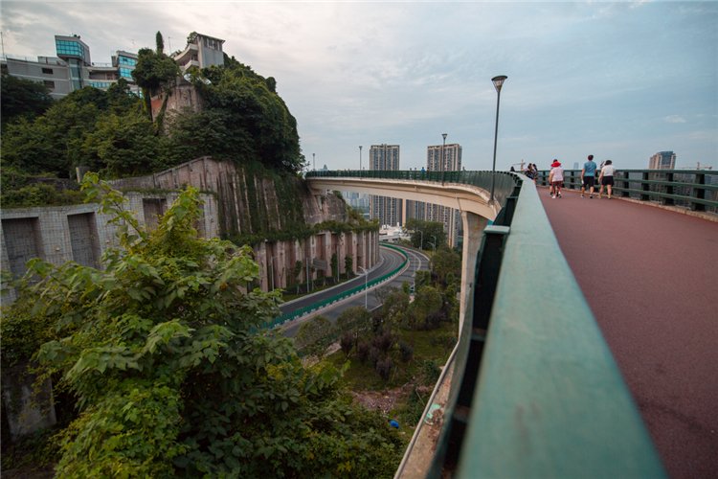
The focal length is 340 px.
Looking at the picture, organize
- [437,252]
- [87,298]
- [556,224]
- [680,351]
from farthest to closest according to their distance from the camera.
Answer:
1. [437,252]
2. [556,224]
3. [87,298]
4. [680,351]

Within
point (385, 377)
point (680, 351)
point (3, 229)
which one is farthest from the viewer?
point (385, 377)

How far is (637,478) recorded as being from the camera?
1.58 feet

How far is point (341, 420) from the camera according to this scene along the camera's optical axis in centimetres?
709

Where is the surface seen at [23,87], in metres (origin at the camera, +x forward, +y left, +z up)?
(34.72, 33.83, 15.30)

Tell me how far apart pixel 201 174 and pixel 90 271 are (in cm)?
2732

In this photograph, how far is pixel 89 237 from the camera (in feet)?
58.4

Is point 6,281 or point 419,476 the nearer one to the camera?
point 419,476

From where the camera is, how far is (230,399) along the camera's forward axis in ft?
17.6

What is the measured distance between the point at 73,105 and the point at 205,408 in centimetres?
3726

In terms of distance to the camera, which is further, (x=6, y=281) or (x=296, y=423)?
(x=296, y=423)

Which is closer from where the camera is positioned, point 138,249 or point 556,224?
point 138,249

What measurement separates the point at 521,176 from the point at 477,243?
31.9ft

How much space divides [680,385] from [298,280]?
122ft

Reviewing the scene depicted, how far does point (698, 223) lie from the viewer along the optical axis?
286 inches

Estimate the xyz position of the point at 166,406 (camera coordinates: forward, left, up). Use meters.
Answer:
(4.17, 2.34, -2.02)

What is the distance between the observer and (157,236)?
6086 millimetres

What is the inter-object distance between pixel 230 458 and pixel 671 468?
15.3ft

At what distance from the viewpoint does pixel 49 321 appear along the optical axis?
346 inches

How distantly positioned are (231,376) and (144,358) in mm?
1236

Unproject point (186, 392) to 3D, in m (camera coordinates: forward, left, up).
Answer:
(5.56, 2.79, -2.46)

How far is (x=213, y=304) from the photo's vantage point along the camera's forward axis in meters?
5.15

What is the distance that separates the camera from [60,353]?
15.1 ft
